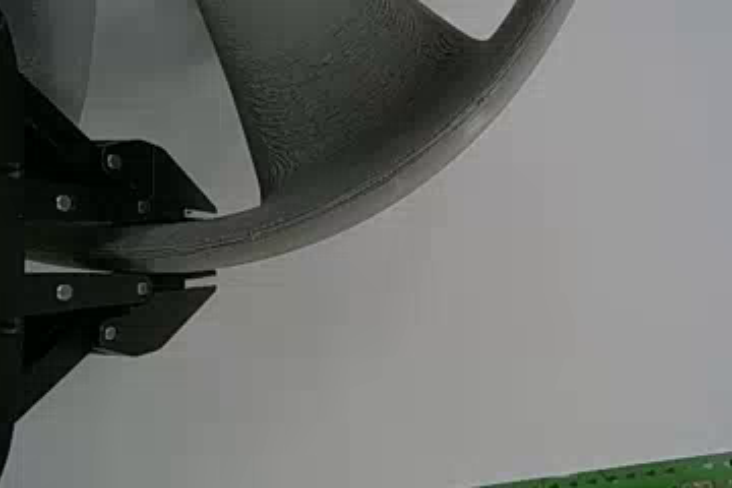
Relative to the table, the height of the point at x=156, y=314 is 127 millimetres.
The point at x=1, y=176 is 175 millimetres above the table.
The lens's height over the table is 246 millimetres.
